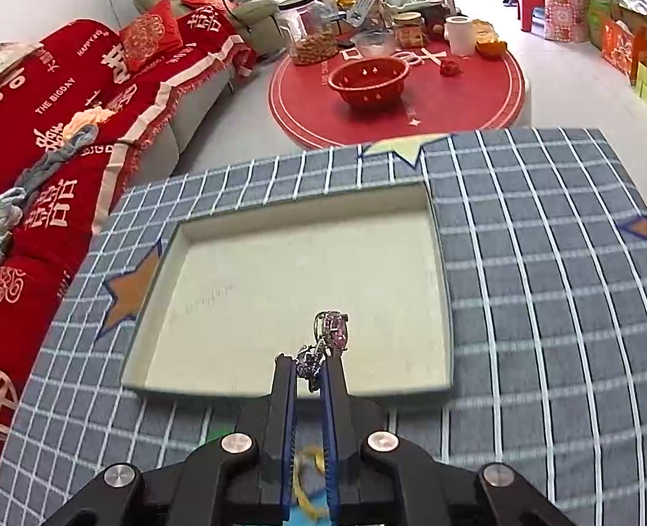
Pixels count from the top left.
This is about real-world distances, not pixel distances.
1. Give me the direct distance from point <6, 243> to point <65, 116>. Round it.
0.9 metres
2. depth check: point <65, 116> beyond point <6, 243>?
Yes
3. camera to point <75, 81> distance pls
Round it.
1.5 metres
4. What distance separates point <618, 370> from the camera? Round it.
0.2 metres
